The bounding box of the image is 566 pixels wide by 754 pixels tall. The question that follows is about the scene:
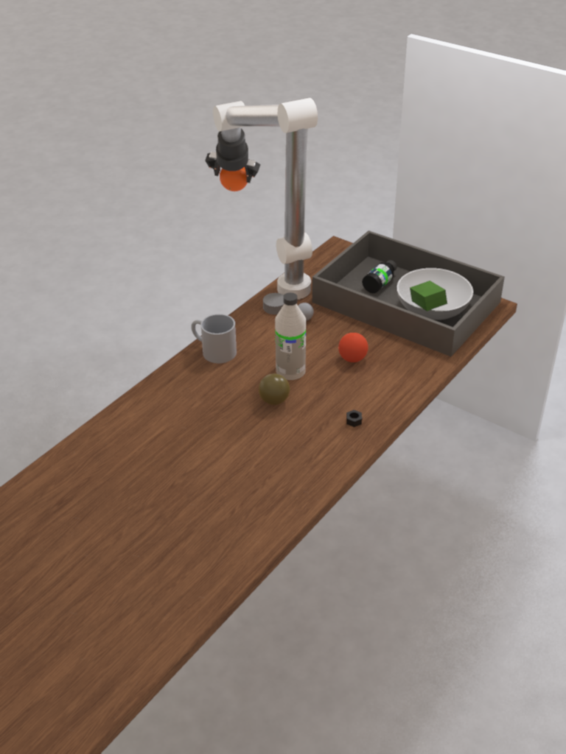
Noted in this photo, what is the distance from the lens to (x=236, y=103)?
7.751ft

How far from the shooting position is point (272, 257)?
12.590 feet

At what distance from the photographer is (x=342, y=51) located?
18.114 ft

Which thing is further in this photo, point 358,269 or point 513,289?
point 513,289

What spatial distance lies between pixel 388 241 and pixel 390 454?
79.4 centimetres

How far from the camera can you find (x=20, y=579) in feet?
5.56

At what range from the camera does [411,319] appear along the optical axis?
2.18m

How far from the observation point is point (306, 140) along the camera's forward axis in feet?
6.87

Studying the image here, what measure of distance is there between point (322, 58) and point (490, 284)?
3526 millimetres

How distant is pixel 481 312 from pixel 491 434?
0.88m

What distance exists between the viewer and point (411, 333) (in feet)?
7.23

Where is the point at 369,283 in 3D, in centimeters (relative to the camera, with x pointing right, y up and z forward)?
(21.3, 22.9, 235.0)

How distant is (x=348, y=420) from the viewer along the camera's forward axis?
198.9cm

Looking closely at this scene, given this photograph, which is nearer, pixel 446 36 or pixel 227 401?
pixel 227 401

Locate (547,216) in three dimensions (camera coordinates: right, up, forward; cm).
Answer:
(70.8, 42.8, 255.1)

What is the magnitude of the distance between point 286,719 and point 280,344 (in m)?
0.91
